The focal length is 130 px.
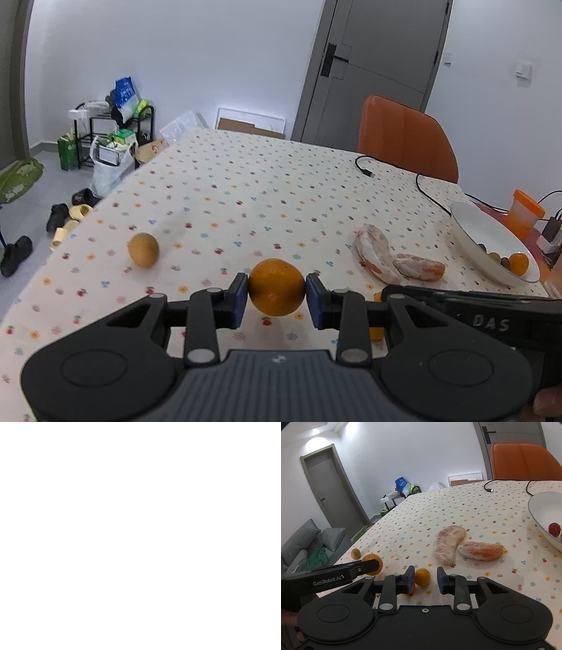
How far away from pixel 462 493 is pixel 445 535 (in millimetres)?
258

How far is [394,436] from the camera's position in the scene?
149.3cm

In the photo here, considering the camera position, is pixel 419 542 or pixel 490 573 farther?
pixel 419 542

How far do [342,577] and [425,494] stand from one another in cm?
48.8

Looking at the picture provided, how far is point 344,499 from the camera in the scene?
7.435ft

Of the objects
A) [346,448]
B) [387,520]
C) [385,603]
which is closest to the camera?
[385,603]

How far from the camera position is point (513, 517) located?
0.225 m

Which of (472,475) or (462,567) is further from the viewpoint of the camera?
(472,475)

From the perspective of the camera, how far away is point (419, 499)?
50.8 cm

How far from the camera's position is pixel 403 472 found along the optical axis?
1.874 metres

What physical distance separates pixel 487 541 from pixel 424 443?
179.3 cm

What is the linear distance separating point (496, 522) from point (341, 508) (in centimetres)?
278.0

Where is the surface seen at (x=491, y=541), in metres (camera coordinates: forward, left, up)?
(0.202, -0.110, -0.006)

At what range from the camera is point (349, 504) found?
7.853ft

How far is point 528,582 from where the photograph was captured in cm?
12.1

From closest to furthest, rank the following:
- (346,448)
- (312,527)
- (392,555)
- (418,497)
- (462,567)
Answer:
(462,567)
(392,555)
(418,497)
(312,527)
(346,448)

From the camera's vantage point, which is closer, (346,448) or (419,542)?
(419,542)

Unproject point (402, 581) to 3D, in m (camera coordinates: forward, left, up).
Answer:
(0.097, 0.018, -0.034)

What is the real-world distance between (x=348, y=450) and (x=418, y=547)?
9.492 feet

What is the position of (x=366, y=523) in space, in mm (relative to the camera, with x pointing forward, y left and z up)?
(2717, 1307, 337)

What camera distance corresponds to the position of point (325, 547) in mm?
1463

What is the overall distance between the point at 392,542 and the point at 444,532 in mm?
134

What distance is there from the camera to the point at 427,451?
59.45 inches
